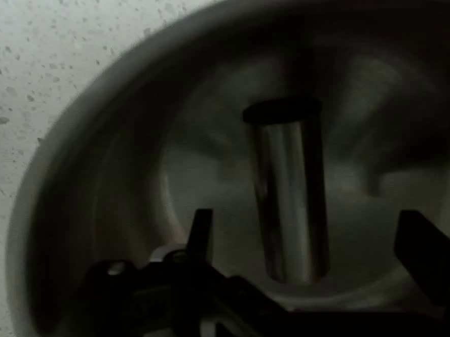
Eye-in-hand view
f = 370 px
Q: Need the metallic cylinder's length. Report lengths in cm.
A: 8.5 cm
